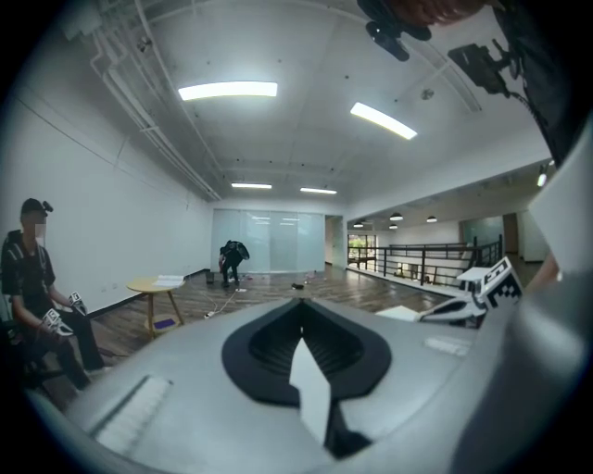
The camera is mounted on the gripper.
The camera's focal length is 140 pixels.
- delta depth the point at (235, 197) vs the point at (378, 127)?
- Depth difference is 2.12 m.
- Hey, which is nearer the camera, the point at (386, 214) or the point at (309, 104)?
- The point at (309, 104), I think.
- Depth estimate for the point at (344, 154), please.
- Approximately 3.30 m.
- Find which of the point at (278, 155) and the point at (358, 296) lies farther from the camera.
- The more distant is the point at (278, 155).
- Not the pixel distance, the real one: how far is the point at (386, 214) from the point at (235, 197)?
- It comes to 5.13 m.
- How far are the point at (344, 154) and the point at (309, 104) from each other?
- I'd say 1.72 m.
